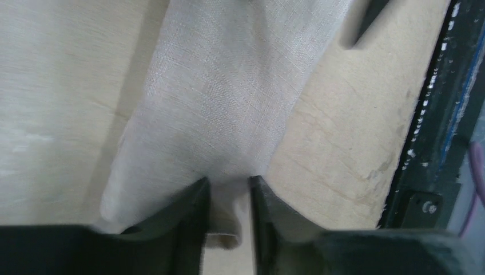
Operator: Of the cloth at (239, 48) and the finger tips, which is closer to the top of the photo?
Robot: The cloth at (239, 48) is nearer the top of the photo than the finger tips.
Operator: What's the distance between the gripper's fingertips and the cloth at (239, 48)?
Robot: About 7.8 centimetres from the cloth.
